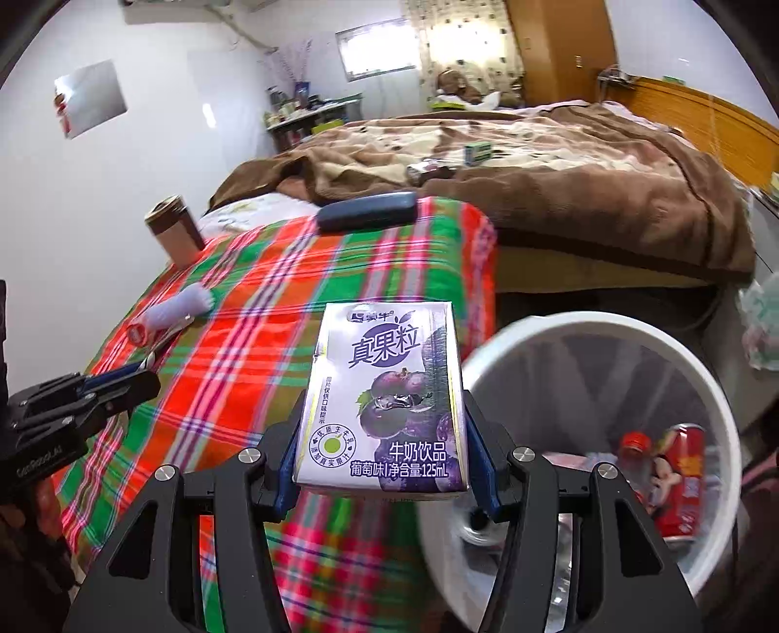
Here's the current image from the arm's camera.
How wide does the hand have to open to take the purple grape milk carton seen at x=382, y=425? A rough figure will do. approx. 49 mm
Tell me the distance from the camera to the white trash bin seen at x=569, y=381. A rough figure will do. approx. 220 mm
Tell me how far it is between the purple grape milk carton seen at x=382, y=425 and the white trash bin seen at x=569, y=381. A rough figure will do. approx. 212 mm
